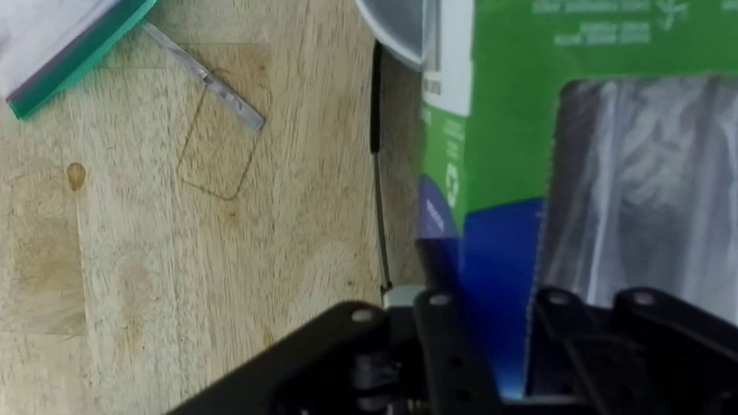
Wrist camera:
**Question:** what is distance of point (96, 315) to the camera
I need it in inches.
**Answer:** 13.9 inches

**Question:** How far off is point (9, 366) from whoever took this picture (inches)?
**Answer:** 14.4 inches

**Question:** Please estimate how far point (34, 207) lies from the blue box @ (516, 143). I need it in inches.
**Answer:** 13.1 inches

